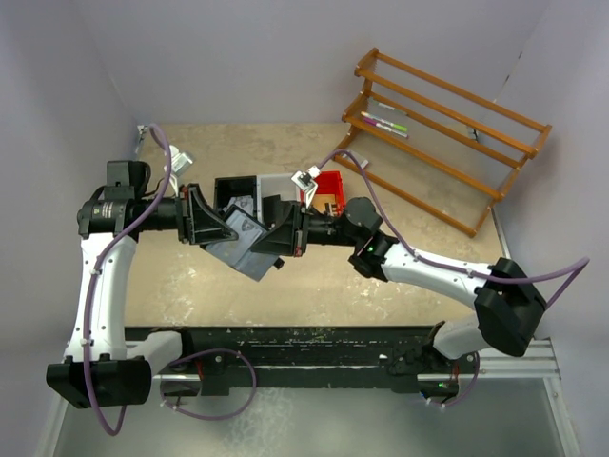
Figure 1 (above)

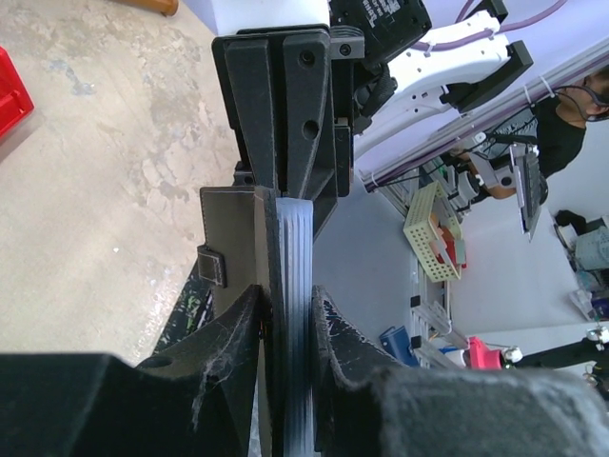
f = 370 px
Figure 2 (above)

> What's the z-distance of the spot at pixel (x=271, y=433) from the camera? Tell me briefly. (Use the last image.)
Maybe 4.8in.
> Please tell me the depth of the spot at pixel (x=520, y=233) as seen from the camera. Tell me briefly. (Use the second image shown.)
The spot at pixel (x=520, y=233) sits about 118.4in away.
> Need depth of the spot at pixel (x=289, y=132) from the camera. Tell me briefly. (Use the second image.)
7.3in from the camera.
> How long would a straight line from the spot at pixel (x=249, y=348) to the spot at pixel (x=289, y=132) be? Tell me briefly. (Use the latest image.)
Straight line: 4.7in.
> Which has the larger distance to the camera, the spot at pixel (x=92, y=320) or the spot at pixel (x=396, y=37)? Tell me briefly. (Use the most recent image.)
The spot at pixel (x=92, y=320) is more distant.
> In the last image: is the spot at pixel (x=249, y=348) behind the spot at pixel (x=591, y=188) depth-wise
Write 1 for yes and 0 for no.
0
